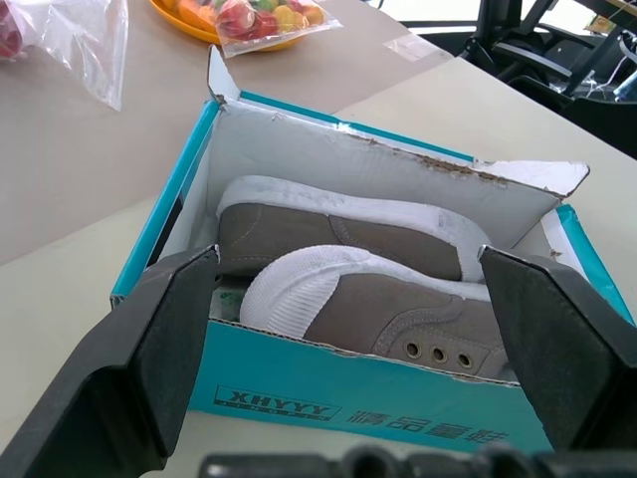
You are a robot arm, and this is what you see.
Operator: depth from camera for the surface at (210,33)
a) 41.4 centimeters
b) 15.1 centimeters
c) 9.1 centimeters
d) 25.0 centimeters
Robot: a
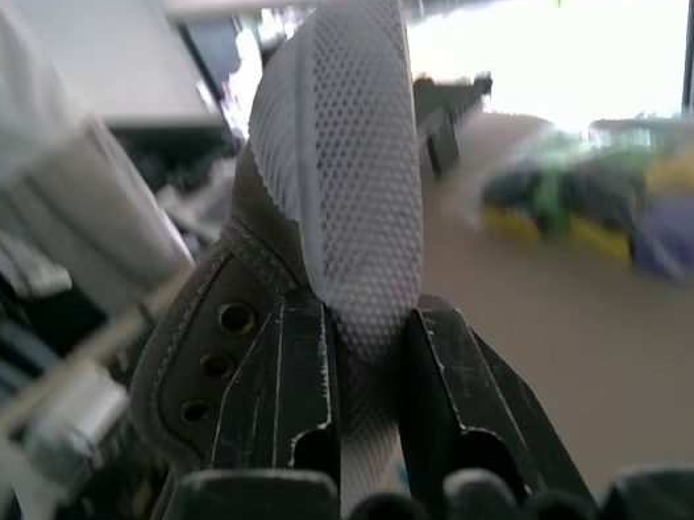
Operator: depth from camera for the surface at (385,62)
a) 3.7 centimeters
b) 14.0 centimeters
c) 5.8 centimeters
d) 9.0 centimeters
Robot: d
